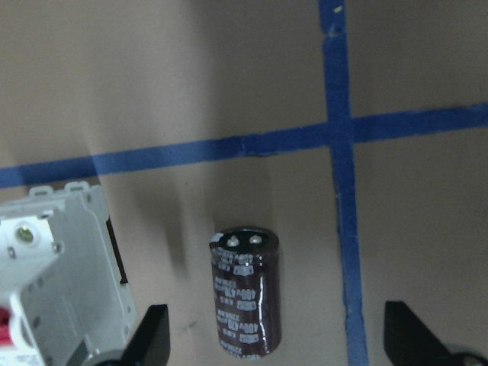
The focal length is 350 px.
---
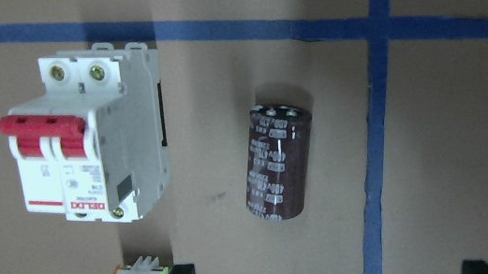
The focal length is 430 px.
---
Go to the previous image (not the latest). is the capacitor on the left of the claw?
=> yes
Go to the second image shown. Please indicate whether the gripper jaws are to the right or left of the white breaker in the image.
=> right
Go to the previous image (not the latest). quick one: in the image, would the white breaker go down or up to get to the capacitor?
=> up
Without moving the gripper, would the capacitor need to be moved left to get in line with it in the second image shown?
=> no
